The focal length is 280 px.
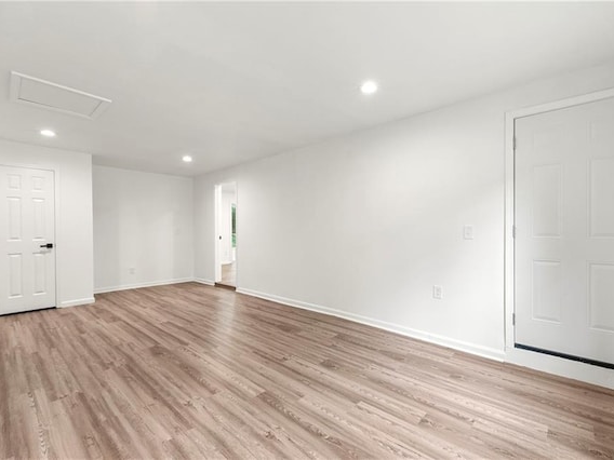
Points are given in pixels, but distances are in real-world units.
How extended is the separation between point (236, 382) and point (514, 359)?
241 cm

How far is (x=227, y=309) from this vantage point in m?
4.33

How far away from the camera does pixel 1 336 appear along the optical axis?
10.6 ft

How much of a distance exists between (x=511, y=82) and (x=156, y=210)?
251 inches

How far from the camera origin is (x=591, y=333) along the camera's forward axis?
2.19 meters

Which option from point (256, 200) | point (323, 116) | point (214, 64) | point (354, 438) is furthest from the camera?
point (256, 200)

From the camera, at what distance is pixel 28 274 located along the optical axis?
4190 mm

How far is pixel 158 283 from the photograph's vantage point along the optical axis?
620cm

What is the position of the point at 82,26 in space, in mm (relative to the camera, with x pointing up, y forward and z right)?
(1239, 1732, -1362)

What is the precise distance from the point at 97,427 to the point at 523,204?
3575 mm

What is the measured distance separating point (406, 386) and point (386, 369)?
0.27 metres

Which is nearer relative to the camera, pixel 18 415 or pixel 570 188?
pixel 18 415

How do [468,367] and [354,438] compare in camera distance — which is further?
[468,367]

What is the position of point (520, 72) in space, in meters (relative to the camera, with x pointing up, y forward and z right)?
(1.27, 2.27, 1.72)

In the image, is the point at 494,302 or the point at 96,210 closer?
the point at 494,302

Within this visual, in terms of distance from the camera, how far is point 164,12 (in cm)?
163

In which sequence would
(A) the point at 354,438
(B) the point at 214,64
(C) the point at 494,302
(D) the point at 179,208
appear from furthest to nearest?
(D) the point at 179,208
(C) the point at 494,302
(B) the point at 214,64
(A) the point at 354,438

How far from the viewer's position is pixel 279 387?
7.14 feet

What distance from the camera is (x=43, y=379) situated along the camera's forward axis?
7.58ft

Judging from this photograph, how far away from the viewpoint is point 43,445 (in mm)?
1604

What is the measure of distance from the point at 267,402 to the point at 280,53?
8.09 ft

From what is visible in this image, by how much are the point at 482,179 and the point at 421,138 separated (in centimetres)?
78

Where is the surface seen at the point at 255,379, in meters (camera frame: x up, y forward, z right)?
(-1.21, 2.29, -0.41)
